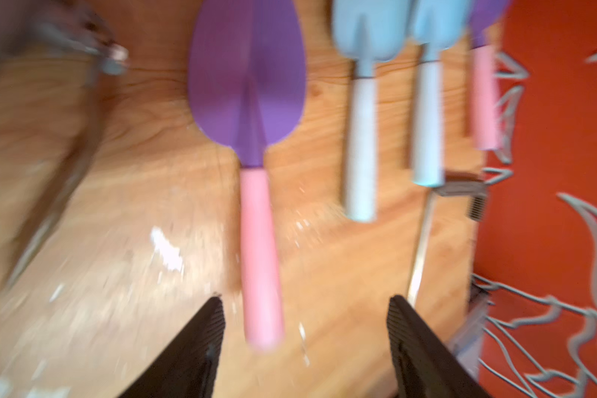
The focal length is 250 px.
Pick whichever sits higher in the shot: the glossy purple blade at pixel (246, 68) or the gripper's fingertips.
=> The glossy purple blade at pixel (246, 68) is higher in the shot.
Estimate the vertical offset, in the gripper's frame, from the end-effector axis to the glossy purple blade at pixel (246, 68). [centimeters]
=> You'd move 7.1 cm up.
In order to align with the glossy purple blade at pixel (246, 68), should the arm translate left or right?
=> Confirmed: left.
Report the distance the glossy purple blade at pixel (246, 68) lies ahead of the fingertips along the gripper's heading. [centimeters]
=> About 9.0 cm along the axis.
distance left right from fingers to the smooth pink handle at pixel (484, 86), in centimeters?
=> About 19.5 cm to the right, I think.
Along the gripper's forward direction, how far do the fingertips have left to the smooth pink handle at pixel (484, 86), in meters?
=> Roughly 0.215 m ahead of the tips.
